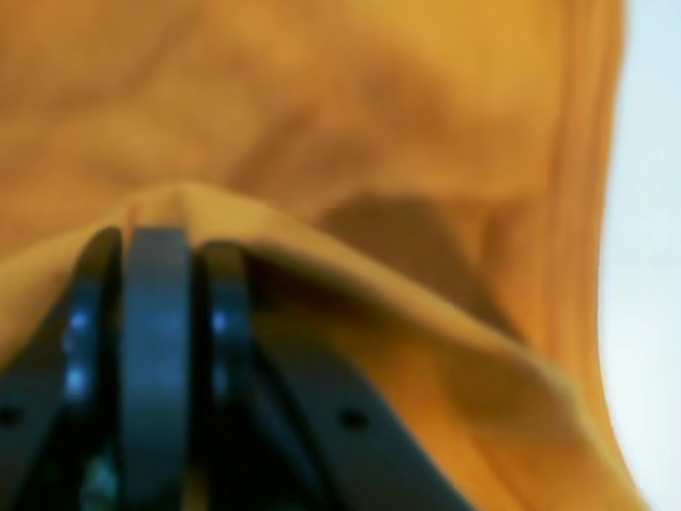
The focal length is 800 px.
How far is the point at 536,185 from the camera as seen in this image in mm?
168

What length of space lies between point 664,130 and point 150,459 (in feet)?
0.395

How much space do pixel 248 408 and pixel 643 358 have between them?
0.362 ft

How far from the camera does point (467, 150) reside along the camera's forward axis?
166 mm

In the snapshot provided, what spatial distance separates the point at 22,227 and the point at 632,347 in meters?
0.129

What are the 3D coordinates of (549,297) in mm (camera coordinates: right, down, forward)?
(40, 9, 171)

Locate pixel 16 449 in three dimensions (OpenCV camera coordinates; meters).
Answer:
(-0.032, 0.019, 0.074)

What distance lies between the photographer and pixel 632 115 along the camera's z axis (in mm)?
165

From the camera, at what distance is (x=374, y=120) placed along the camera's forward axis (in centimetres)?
16.4

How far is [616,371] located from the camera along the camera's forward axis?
0.574ft

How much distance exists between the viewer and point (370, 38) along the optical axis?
16.1 cm

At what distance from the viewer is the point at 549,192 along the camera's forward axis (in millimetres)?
168

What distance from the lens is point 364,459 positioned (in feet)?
0.256

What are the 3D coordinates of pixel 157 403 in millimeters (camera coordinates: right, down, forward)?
(-20, 17, 86)

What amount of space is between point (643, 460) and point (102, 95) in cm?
13.6

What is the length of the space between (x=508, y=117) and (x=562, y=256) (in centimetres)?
2.9

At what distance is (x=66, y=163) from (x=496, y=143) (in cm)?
8.7

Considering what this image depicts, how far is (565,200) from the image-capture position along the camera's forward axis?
0.168 metres
